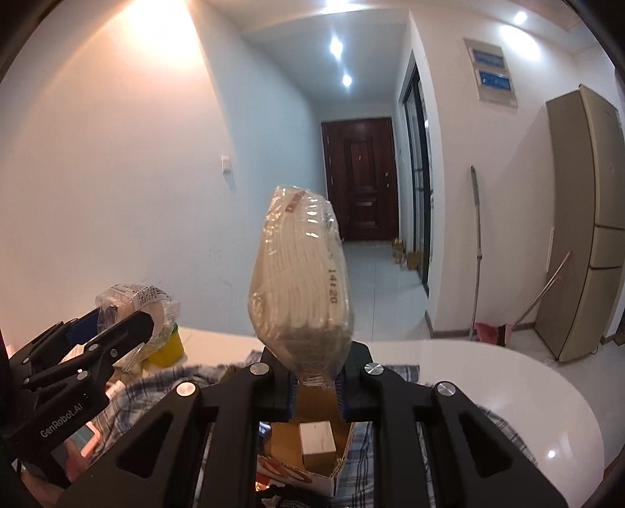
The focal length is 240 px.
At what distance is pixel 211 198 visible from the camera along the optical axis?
1.163 m

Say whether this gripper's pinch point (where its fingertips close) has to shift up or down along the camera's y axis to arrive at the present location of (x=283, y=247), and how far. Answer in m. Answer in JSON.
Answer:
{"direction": "up", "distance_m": 0.040}

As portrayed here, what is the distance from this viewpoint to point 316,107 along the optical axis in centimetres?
337.4

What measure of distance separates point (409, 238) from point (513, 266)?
1.974 meters

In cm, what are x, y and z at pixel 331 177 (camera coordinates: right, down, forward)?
(33.4, -143.5, 392.4)

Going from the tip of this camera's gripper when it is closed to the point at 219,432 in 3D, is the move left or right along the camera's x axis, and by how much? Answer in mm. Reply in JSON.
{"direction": "left", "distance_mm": 24}

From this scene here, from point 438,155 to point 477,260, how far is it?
2.301ft

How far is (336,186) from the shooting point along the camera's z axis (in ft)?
12.974

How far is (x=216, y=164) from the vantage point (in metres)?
1.179

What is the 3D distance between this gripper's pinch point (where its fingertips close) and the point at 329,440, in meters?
0.218

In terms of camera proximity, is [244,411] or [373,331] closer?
[244,411]

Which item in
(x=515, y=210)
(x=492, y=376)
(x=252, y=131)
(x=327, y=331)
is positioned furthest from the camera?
(x=252, y=131)

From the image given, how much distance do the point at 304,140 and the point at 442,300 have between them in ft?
8.004

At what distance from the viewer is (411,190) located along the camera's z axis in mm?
2837

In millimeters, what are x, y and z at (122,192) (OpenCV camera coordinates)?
(-673, -246, 632)

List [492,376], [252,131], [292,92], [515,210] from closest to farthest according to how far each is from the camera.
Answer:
[492,376] < [515,210] < [252,131] < [292,92]

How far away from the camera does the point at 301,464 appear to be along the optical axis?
0.244m

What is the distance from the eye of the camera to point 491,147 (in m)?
1.035

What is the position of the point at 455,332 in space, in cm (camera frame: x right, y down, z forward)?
(101.5, 50.3, 141.9)

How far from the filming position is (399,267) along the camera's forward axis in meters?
2.936

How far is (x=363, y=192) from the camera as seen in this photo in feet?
12.727

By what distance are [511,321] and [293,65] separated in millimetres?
3087

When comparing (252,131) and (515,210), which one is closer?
(515,210)

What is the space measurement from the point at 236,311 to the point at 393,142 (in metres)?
3.568

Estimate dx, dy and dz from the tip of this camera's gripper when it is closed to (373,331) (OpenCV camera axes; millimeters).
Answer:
(480, 505, 1636)

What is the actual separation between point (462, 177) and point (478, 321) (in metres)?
0.970

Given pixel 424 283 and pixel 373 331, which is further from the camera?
pixel 424 283
